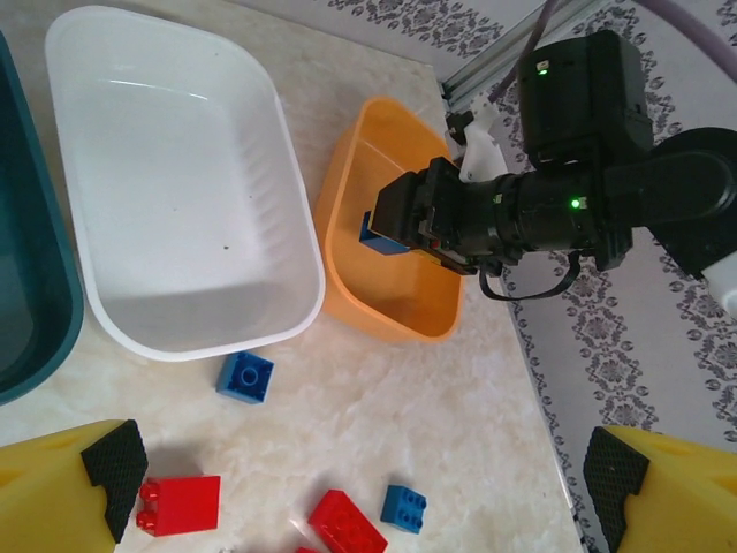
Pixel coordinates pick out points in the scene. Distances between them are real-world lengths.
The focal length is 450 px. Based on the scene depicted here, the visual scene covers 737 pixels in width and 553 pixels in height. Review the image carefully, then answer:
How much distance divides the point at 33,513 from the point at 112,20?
13.55 inches

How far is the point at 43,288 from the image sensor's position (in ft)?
0.889

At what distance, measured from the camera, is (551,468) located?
1.896 feet

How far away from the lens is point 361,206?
49.1 centimetres

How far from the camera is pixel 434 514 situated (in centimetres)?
43.8

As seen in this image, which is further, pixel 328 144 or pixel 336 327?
pixel 328 144

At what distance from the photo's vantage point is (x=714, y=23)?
49.6 cm

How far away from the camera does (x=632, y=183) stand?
237 millimetres

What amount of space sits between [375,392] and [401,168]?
10.53 inches

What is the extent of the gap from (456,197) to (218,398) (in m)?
0.236

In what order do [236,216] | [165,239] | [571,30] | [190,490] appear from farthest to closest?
1. [571,30]
2. [236,216]
3. [165,239]
4. [190,490]

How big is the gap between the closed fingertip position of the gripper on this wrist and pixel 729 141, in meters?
0.236

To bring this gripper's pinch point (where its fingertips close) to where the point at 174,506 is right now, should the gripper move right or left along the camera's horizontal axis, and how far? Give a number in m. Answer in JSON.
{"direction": "left", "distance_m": 0.115}

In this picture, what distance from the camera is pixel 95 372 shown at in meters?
0.295

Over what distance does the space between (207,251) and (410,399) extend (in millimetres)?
245

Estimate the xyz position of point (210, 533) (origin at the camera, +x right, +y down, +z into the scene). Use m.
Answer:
(-0.104, 0.175, 0.310)

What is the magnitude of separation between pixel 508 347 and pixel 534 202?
340mm

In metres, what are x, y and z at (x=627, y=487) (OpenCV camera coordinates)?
(0.048, 0.037, 0.081)

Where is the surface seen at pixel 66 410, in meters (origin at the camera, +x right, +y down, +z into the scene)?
(-0.184, 0.081, 0.279)

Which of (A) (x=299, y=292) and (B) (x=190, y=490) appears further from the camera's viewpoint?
(A) (x=299, y=292)

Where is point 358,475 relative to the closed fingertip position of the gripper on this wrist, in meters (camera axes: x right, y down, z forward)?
(-0.003, 0.137, 0.304)

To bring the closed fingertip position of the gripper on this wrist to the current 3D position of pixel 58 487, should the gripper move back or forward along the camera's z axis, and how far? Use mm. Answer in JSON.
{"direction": "back", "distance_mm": 24}

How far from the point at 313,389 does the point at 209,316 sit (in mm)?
111

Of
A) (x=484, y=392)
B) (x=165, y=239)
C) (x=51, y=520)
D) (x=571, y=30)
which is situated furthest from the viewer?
(x=571, y=30)

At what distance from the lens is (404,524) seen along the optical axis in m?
0.389

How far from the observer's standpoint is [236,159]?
40.4 centimetres
